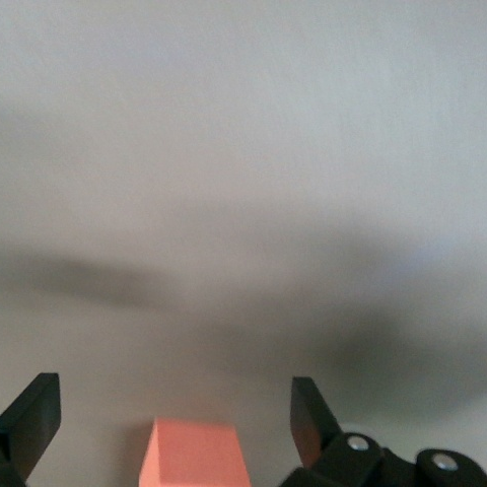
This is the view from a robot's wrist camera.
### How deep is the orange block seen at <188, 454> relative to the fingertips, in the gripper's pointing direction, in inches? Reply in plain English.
Counting only the direction the gripper points, the orange block seen at <188, 454> is ahead of the jaw tips by 3.6 inches.

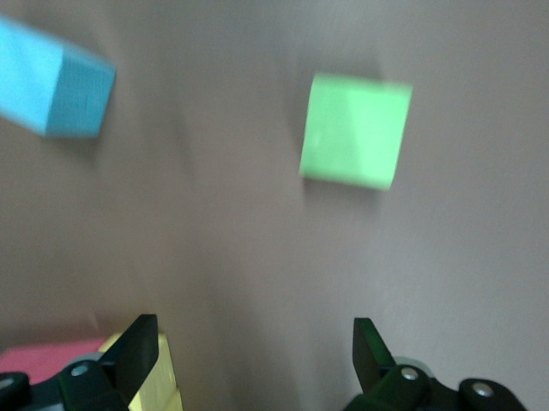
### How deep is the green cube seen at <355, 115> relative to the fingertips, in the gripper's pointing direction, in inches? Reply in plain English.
Counting only the direction the gripper points, the green cube seen at <355, 115> is ahead of the jaw tips by 2.1 inches.

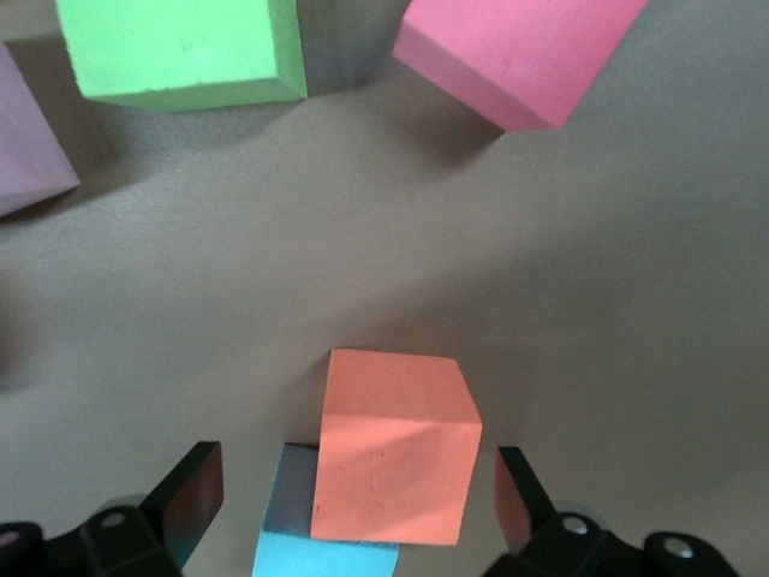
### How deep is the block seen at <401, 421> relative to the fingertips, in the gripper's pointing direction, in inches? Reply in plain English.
Counting only the direction the gripper points, the block seen at <401, 421> is ahead of the jaw tips by 0.5 inches.

